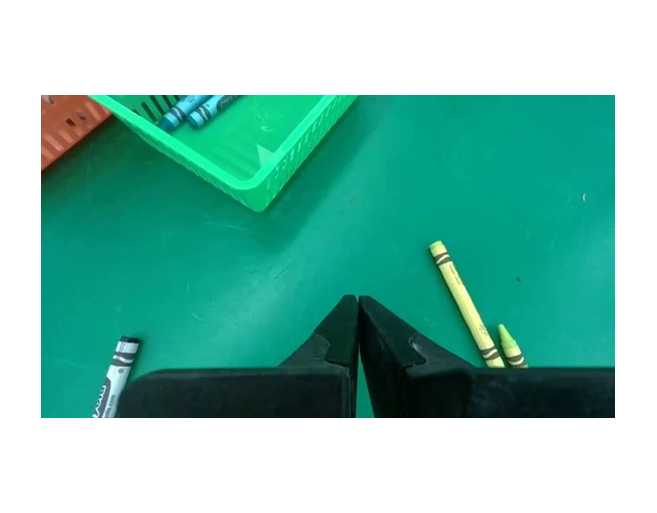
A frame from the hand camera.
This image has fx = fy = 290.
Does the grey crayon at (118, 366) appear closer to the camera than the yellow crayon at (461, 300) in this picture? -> yep
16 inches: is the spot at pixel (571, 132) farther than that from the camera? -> nope
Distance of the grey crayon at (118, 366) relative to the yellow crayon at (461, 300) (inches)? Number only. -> 7.7
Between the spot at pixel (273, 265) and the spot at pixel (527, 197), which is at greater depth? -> spot at pixel (527, 197)
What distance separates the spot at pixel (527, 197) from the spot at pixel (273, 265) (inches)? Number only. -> 7.5
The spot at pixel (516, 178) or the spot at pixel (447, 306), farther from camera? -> spot at pixel (516, 178)
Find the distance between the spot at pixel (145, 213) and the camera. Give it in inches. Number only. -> 7.0
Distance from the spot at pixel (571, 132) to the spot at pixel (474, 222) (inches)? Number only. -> 5.2
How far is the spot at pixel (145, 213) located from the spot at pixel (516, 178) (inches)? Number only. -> 10.2
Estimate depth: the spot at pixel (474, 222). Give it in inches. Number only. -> 8.0
